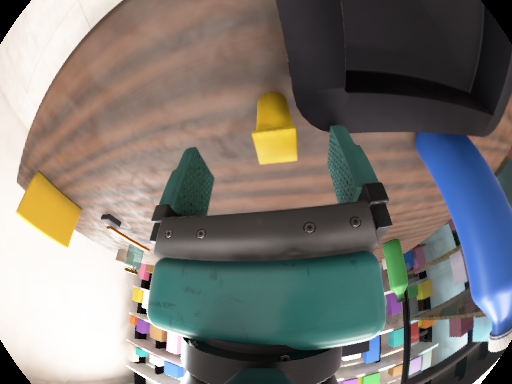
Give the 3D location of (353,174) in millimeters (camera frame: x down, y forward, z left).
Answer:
(-9, 78, -48)

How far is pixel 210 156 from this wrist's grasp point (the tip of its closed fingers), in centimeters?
10.2

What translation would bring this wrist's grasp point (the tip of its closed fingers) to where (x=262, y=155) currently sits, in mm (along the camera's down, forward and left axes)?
(3, -9, 2)

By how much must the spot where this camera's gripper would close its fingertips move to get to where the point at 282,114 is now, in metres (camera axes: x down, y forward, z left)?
(-0.027, -0.012, -0.012)

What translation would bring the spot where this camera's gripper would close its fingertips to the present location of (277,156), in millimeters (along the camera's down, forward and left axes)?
(4, -9, -8)

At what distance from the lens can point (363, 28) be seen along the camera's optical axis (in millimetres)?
77

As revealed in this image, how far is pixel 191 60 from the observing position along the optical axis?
0.114 m

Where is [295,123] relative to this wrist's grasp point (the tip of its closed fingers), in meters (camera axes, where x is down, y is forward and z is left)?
(-0.041, 0.039, -0.033)

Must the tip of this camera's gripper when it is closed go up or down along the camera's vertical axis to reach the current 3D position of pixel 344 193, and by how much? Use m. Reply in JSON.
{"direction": "down", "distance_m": 0.029}

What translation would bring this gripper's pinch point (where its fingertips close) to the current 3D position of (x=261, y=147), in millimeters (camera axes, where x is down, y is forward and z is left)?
(-1, -15, 3)

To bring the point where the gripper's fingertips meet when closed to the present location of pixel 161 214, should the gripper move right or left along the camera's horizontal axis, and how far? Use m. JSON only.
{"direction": "left", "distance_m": 0.059}

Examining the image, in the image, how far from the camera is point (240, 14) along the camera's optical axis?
84 mm

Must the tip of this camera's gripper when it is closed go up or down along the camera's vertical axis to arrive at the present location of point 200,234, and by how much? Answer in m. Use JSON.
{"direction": "down", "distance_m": 0.045}

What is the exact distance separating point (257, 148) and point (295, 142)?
0.025 metres

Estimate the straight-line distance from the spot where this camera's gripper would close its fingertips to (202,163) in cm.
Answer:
4.8

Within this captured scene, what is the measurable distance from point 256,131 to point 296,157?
34 millimetres

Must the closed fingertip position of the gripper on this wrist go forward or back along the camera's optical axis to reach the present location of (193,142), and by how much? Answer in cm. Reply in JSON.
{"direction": "forward", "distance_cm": 6.2}

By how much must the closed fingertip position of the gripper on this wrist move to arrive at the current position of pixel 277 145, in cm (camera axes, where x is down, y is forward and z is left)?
(-0.2, -1.7, -0.7)

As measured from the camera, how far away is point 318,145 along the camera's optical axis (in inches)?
7.41

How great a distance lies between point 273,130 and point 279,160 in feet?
0.082
